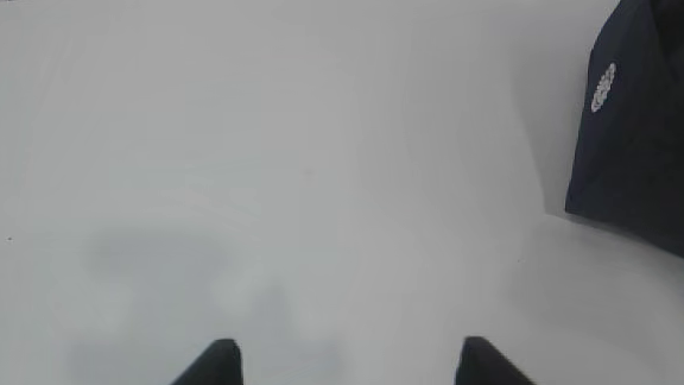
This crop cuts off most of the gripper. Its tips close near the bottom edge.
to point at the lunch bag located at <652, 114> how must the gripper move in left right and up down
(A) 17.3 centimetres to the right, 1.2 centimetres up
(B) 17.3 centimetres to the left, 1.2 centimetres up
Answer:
A
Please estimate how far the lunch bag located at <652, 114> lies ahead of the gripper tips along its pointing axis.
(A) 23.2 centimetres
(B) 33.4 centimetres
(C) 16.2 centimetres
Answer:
A
